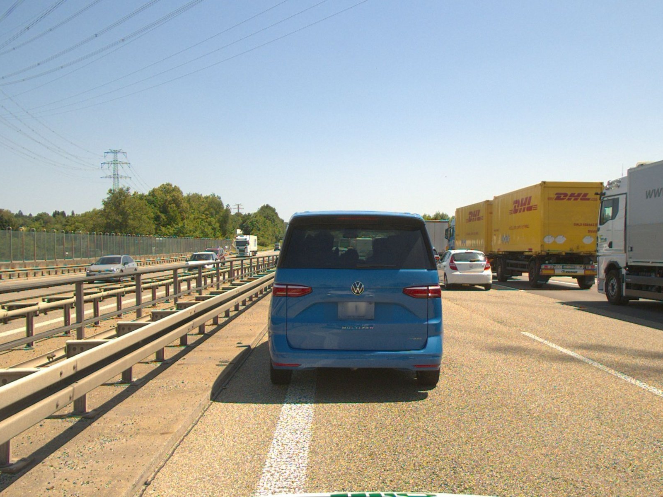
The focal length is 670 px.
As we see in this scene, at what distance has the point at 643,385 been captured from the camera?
7.42 m

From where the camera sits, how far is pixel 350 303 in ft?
22.3

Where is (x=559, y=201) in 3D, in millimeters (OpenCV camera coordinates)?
(8963, -1787, 26124)

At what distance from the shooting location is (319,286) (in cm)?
676

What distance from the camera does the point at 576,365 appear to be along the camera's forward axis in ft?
28.7

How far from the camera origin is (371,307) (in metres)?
6.90

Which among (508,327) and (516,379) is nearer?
(516,379)

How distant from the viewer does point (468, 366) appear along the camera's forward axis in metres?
8.59

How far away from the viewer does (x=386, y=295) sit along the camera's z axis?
22.2 ft

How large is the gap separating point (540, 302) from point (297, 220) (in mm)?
13749

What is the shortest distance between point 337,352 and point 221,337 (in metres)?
4.51

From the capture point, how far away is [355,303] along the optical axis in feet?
22.4

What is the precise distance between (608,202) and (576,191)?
21.8 feet

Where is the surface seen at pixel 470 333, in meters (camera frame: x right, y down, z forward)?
(2.50, 1.45, 11.98)

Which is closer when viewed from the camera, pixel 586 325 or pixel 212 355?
pixel 212 355

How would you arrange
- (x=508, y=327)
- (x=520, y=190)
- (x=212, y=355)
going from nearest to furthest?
1. (x=212, y=355)
2. (x=508, y=327)
3. (x=520, y=190)

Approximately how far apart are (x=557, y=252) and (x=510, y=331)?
49.8 ft

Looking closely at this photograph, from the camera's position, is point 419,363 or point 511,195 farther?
point 511,195

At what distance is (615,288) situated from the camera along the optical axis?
1895 centimetres

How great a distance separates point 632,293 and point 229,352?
1287 centimetres

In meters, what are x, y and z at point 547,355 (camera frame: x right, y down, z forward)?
(3.07, 1.45, 9.46)

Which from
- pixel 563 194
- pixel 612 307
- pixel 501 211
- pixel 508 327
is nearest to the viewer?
pixel 508 327

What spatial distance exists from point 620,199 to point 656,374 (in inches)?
466
